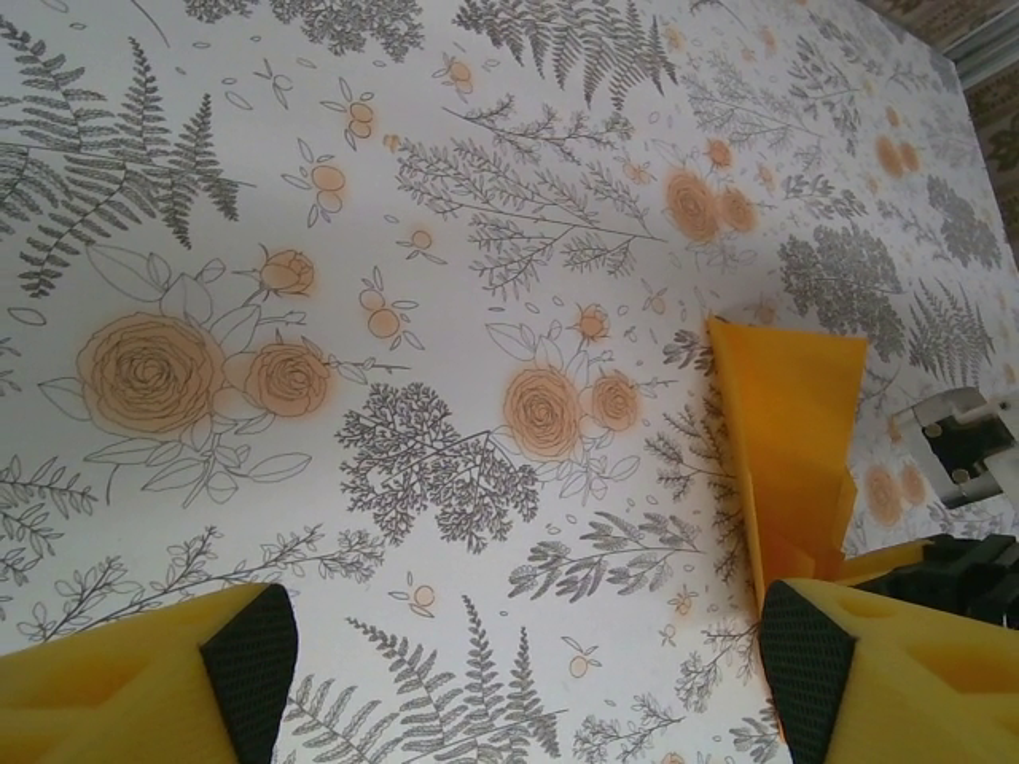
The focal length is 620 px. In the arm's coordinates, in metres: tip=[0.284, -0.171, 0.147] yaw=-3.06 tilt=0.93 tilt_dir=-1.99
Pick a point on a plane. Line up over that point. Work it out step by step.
Plane: at (790, 448)
Spot straight below the gripper: (305, 602)
Error right in the image ≈ 0.237 m
Error up in the image ≈ 0.073 m
Image right, in the arm's axes = (cos(yaw), sin(yaw)) = (cos(-3.06), sin(-3.06)) = (-0.997, -0.082)
Image up, in the arm's axes = (-sin(yaw), cos(yaw)) = (0.082, -0.997)
Move = error right × image right + error up × image up = 0.237 × (-0.997, -0.082) + 0.073 × (0.082, -0.997) = (-0.230, -0.092) m
Target = tip + move = (0.284, -0.171) + (-0.230, -0.092) = (0.054, -0.263) m
Distance to move = √((-0.230)² + (-0.092)²) = 0.248 m
Lined up before moving (within 0.02 m)? 0.248 ≥ 0.02, so no
